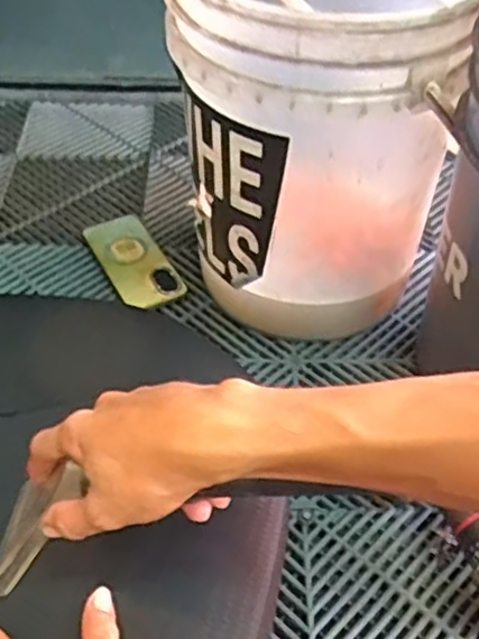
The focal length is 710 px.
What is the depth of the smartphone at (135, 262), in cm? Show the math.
Opposite edges: (106, 221), (162, 306)
Physical size across the view ≈ 12.8 cm
Size in pixels = √((162 − 106)² + (306 − 221)²) = 102 px
Distance = focal length × physical size / size in pixels = 710 × 12.8 / 102 = 89.1 cm
